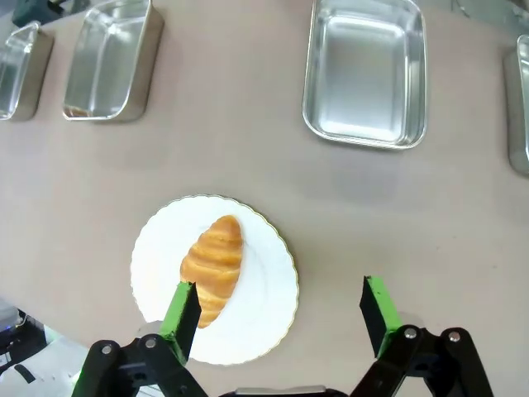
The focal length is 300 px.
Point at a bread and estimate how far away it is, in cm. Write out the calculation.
Position in the image: (212, 262)
Endpoints: (187, 253), (235, 284)
Apparent span = sqrt((235 - 187)^2 + (284 - 253)^2) = 57 px
Real span: about 6.4 cm
Depth = focal length * real span / apparent span = 300 * 6.4 / 57 = 33.7 cm
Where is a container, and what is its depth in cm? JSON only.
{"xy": [112, 64], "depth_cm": 37.3}
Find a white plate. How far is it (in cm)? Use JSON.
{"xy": [256, 318], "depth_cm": 35.0}
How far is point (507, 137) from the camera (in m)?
0.29
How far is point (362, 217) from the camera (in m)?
0.33
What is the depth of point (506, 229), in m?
0.30
